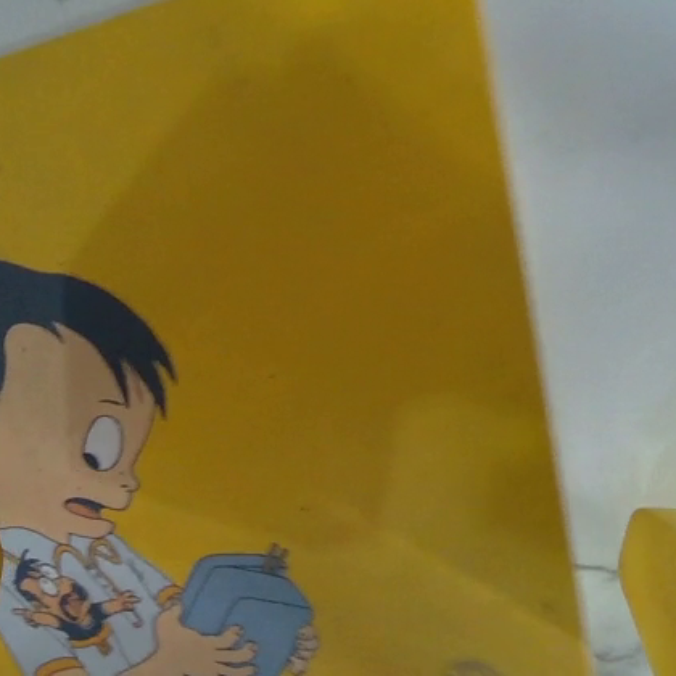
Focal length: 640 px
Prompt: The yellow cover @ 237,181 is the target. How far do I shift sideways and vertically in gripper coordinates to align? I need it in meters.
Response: Go 0.011 meters left and 0.048 meters up.

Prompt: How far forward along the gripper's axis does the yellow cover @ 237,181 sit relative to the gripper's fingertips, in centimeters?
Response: Looks like 2.1 centimeters.

